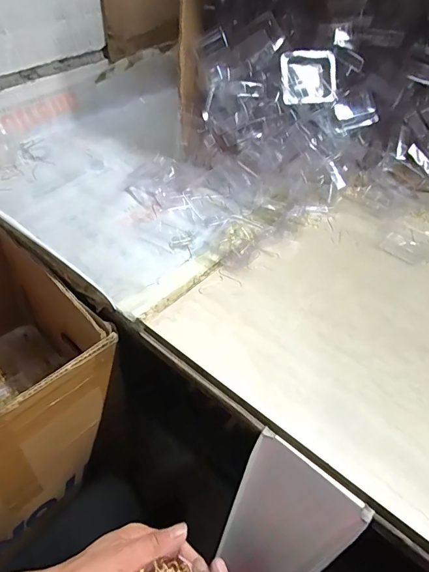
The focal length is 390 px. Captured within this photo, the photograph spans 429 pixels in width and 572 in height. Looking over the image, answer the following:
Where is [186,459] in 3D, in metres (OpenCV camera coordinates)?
(-0.078, 0.480, 1.067)

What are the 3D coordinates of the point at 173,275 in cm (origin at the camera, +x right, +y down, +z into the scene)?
(-5.6, -1.5, 53.3)

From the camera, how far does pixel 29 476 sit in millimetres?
504

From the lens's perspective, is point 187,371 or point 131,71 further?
point 131,71

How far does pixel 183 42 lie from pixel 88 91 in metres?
0.319

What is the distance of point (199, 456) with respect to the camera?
42.18 inches

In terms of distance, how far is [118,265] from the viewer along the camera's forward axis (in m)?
0.537

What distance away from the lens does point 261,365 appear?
1.456 ft

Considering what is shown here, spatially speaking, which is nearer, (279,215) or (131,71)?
(279,215)

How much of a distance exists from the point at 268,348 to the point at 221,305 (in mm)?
84

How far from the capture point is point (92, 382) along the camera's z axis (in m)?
0.500

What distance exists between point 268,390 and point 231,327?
0.094 m

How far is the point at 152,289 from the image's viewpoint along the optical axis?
51.2 centimetres

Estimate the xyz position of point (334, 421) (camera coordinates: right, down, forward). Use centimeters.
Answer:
(12.4, 14.0, 40.0)

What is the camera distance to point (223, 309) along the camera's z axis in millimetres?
498

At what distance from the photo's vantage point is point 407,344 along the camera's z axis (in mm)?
461

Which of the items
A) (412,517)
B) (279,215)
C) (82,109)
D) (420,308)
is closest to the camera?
(412,517)

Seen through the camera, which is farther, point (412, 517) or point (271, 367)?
point (271, 367)

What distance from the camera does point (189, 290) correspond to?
519 millimetres

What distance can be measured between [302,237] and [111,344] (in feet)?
1.090

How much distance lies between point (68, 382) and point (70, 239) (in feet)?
0.698

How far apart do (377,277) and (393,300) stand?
47 mm

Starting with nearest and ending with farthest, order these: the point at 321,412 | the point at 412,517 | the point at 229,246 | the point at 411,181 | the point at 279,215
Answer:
the point at 412,517
the point at 321,412
the point at 229,246
the point at 279,215
the point at 411,181
